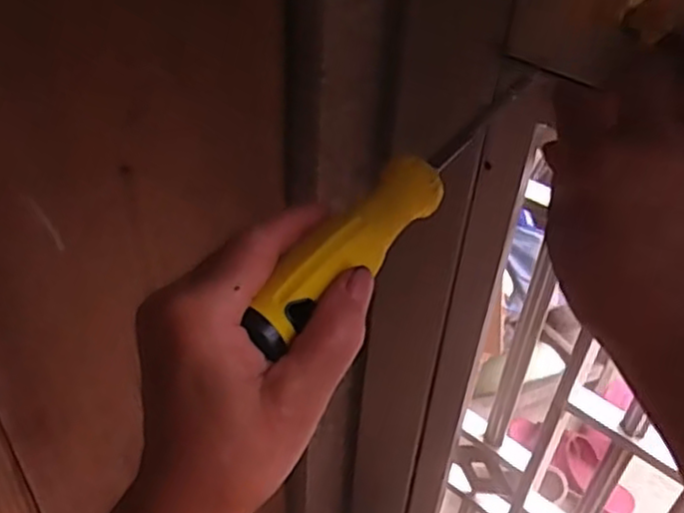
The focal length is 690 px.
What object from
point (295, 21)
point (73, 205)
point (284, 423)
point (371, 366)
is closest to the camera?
point (284, 423)

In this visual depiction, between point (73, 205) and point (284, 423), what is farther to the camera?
point (73, 205)

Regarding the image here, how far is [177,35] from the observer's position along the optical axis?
330 millimetres

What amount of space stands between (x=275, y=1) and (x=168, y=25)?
0.063 metres

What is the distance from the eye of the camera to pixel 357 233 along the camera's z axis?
26.9cm

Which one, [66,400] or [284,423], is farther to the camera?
[66,400]

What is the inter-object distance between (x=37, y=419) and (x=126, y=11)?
24.1cm

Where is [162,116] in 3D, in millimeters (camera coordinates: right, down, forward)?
(-91, -71, 346)

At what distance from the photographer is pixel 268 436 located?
22.8 cm

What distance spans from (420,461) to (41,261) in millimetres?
386

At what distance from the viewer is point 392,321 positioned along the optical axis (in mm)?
587

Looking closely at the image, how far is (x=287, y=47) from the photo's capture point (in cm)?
38.8

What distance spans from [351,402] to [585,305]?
388mm

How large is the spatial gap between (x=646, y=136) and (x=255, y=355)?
0.552 feet

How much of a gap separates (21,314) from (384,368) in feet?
1.069

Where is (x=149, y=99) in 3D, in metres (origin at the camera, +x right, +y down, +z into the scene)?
(-0.095, -0.077, 0.337)

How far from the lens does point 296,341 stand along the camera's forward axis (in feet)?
0.799

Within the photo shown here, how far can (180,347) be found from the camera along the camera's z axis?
22.9cm

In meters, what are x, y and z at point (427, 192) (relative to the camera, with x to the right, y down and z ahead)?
(0.036, -0.027, 0.290)

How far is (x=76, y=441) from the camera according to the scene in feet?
1.403

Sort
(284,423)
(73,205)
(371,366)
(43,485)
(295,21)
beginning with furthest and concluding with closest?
(371,366) > (43,485) > (295,21) > (73,205) > (284,423)

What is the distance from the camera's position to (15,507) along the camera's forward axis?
42.3 centimetres
